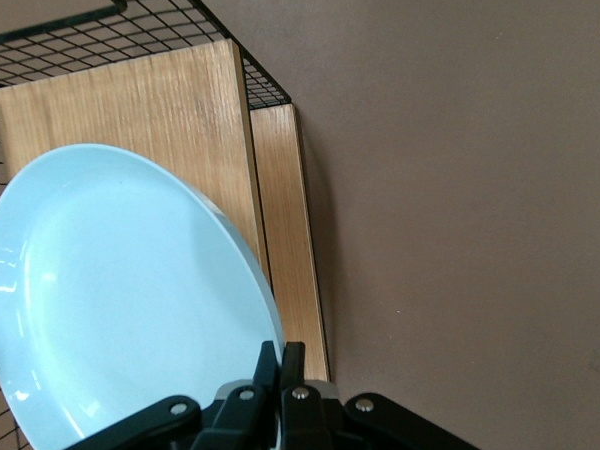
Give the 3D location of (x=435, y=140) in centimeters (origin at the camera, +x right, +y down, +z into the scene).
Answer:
(12.0, -7.5, 33.9)

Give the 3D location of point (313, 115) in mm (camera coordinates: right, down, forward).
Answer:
(13, -101, 356)

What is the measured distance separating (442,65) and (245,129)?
0.219 meters

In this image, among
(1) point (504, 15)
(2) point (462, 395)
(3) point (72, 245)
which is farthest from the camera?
(2) point (462, 395)

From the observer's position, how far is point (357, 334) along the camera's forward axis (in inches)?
14.50

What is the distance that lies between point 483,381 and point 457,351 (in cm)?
3.6

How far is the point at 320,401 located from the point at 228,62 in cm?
16.7

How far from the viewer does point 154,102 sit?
20.9 cm

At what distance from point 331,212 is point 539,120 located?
19.4cm

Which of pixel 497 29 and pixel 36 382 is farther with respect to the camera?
pixel 497 29

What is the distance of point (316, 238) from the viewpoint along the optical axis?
1.196 feet

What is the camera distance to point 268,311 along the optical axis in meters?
0.155

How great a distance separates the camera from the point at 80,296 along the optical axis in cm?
20.5

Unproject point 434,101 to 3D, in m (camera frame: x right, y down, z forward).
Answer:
(0.118, -0.109, 0.336)

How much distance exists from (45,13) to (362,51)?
331 millimetres

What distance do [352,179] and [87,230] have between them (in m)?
0.227

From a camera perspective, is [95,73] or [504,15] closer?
[95,73]

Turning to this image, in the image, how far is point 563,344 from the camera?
33.2 centimetres

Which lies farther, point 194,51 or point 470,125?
point 470,125

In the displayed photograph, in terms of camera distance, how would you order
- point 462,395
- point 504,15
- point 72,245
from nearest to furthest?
1. point 72,245
2. point 504,15
3. point 462,395

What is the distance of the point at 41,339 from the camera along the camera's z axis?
8.41 inches

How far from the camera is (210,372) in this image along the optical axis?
182 mm

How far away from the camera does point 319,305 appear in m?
0.360
